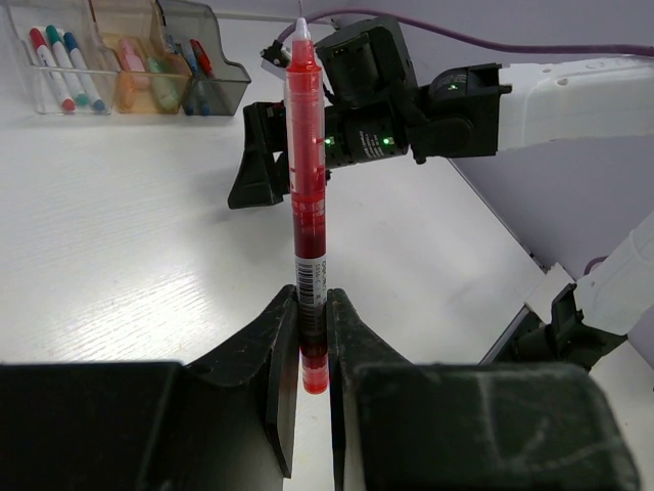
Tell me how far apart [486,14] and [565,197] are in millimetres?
370

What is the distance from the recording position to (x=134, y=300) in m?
0.366

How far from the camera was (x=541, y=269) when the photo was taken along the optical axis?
76.0 centimetres

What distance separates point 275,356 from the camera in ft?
0.281

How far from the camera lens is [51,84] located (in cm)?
42.6

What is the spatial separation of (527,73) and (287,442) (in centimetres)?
33.7

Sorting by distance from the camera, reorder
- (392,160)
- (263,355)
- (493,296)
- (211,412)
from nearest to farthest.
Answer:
1. (211,412)
2. (263,355)
3. (493,296)
4. (392,160)

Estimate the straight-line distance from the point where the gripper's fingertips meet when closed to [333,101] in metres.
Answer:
0.268

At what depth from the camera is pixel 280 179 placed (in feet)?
1.338

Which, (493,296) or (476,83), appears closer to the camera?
(476,83)

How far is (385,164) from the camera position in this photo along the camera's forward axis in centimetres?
68.5

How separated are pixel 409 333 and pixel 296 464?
8.57 inches

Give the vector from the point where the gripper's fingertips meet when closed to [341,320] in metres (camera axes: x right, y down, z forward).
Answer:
(0.009, 0.002, -0.044)

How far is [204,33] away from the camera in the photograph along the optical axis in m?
0.572

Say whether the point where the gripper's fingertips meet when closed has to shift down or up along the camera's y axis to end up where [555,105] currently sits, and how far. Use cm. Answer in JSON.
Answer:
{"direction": "up", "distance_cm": 12.8}

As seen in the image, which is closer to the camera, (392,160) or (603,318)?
(603,318)

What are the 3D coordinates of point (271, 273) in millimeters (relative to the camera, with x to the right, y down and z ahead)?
(-67, 25, 456)

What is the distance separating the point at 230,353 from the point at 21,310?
1.069 feet

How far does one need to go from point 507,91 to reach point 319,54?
0.151 metres

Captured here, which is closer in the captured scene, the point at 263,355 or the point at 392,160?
the point at 263,355

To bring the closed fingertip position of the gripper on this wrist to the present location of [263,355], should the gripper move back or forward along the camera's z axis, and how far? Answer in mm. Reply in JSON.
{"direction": "back", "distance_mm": 66}

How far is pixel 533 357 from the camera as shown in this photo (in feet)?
1.802

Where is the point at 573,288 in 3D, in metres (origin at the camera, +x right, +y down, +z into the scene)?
(0.309, 0.048, 0.502)

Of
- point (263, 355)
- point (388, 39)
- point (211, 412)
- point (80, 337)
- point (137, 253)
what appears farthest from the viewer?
point (137, 253)

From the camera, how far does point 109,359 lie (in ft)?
1.088

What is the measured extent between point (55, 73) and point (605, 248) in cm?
88.0

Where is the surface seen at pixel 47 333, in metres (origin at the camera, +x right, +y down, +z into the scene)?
(-0.227, 0.066, 0.319)
